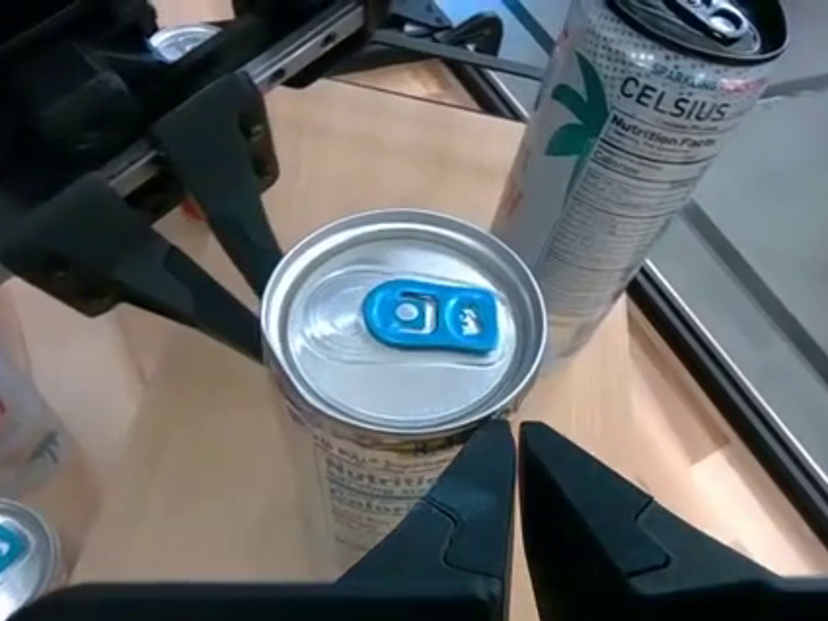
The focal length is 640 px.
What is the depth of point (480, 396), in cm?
11.3
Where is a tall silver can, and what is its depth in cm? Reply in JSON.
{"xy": [661, 61], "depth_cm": 14.9}
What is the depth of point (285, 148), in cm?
31.6
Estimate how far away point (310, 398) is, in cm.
10.8
